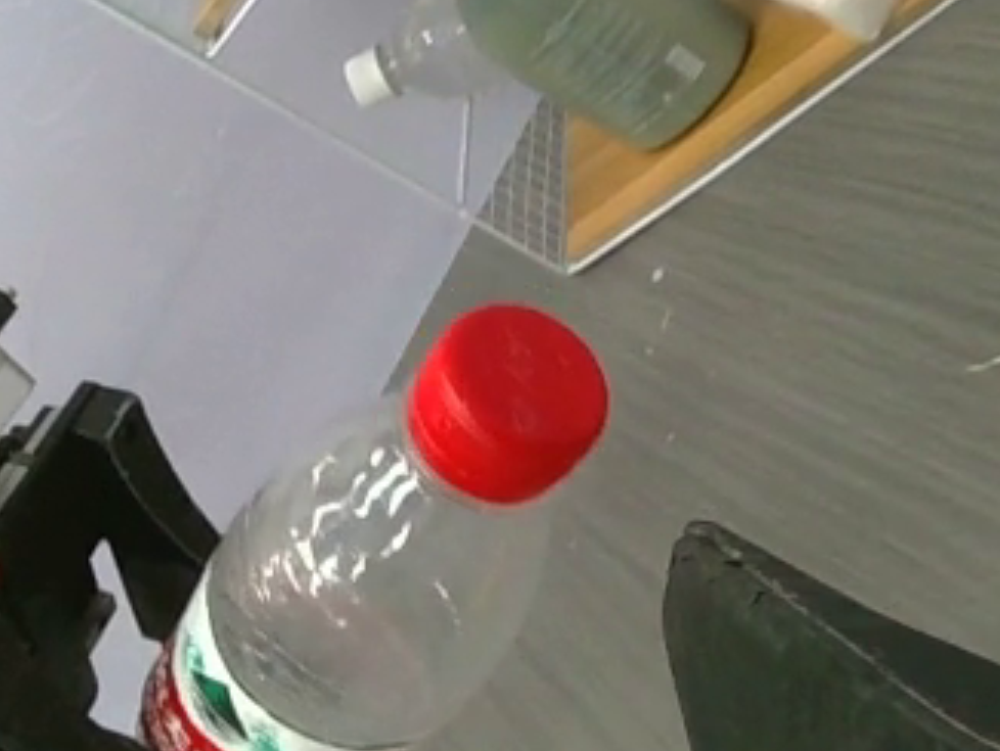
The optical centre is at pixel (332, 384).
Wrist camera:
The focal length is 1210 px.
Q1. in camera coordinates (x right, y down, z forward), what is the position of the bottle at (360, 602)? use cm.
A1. (0.5, 4.2, 23.4)

